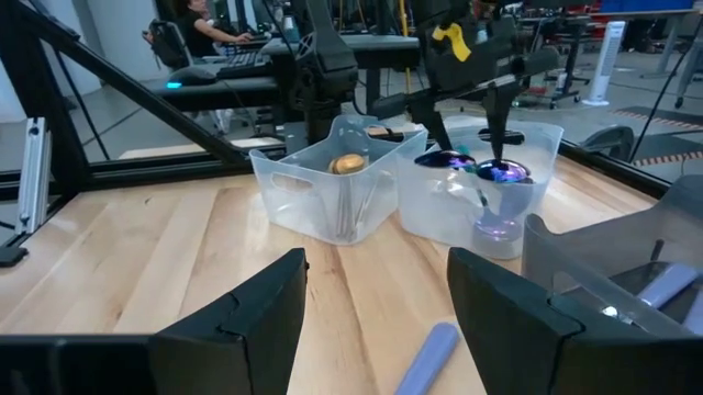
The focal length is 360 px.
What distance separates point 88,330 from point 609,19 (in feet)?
17.45

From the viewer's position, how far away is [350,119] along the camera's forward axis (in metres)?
0.51

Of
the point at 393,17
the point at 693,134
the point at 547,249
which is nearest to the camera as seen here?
the point at 547,249

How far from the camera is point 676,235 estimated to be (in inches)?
11.82

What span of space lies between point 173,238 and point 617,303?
15.10 inches

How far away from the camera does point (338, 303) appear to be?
0.29m

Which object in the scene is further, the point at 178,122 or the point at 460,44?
the point at 178,122

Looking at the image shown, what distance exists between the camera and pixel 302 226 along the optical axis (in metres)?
0.38

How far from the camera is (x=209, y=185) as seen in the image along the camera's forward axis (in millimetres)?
502

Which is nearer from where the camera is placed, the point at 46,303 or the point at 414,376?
the point at 414,376

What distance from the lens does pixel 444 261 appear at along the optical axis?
0.33 m

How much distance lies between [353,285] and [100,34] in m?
5.38

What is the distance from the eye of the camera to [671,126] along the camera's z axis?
3.17 metres

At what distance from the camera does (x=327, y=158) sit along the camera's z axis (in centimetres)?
49.2

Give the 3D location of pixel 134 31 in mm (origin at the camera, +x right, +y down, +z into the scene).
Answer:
(-2610, -2047, 4295)

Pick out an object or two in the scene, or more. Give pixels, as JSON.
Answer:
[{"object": "clear tub", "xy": [439, 224]}]

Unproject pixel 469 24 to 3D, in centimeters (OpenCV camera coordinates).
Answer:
(11.0, -15.9, 32.1)

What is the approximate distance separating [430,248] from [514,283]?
27.3 cm
